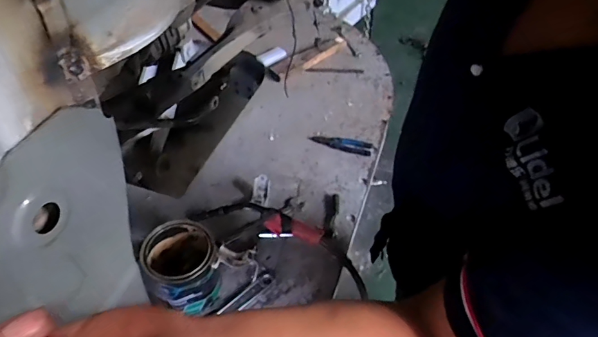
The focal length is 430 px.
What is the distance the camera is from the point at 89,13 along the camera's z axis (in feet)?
0.858

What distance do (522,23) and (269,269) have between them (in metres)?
0.854

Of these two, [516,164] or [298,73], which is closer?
[516,164]

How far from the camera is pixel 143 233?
1.159 metres

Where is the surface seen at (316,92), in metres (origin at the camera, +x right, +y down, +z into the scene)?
(0.068, -0.292, 1.665)

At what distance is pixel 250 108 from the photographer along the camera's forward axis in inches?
60.94

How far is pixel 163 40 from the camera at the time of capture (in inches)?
42.62

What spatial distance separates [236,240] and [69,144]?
35.93 inches

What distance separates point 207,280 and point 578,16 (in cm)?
85.1

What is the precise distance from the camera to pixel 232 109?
2.100 metres

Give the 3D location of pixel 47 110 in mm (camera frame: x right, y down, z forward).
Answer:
(-147, -34, 252)

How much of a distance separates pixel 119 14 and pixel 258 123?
120.8cm

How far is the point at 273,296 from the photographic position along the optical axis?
1042 millimetres

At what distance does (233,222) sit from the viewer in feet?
3.801

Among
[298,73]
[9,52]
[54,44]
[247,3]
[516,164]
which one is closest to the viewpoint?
[9,52]

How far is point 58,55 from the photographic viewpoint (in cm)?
24.9

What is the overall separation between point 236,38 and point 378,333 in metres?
1.003

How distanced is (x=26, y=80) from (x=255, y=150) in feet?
3.835

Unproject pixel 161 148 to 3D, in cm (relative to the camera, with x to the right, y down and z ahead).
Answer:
(-58.4, -8.3, 183.5)

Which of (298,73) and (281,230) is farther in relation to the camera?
(298,73)

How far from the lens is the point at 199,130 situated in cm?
226.1

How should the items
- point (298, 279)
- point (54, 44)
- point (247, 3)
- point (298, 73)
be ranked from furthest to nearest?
1. point (298, 73)
2. point (247, 3)
3. point (298, 279)
4. point (54, 44)

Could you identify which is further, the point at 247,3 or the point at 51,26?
the point at 247,3
